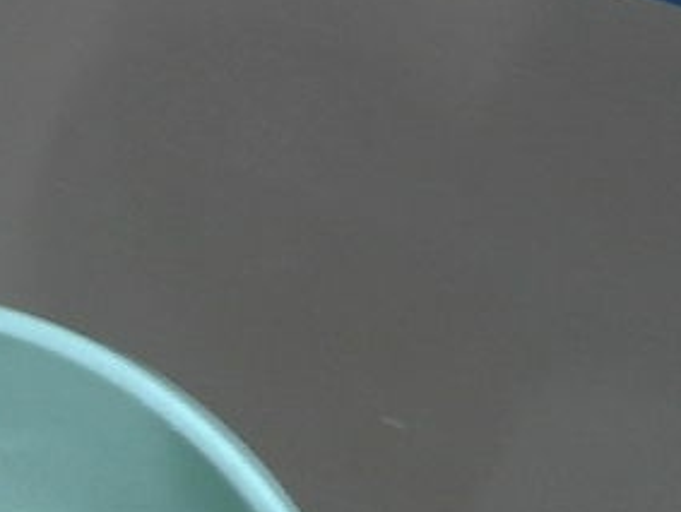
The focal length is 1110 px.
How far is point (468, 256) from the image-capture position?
0.283 m

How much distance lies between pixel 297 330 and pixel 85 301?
67 millimetres

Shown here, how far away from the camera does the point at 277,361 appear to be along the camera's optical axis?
0.300 meters

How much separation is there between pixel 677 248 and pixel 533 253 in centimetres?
3.4

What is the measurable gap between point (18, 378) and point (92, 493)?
2.5 centimetres

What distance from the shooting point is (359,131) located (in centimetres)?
29.5

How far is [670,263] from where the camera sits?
26.5 centimetres

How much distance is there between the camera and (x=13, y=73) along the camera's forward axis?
336mm

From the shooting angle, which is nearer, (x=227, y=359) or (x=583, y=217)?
(x=583, y=217)

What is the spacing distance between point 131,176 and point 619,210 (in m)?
0.137

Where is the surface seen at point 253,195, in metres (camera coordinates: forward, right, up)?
(0.305, -0.024, 0.017)

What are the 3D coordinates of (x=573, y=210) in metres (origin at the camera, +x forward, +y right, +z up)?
(0.274, 0.057, 0.011)

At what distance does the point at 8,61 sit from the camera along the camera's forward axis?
336 millimetres

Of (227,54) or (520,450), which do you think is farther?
(227,54)

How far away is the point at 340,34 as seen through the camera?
0.977 ft

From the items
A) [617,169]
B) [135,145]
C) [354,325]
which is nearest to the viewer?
[617,169]

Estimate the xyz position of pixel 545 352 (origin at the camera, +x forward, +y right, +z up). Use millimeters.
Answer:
(275, 49, -23)

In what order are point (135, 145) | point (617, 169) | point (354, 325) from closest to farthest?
point (617, 169)
point (354, 325)
point (135, 145)

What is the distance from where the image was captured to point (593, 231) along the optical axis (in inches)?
10.71

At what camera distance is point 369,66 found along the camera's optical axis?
0.295 meters

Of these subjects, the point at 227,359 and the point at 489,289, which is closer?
the point at 489,289

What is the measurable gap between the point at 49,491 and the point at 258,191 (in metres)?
0.129

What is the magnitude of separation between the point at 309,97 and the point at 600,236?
86mm
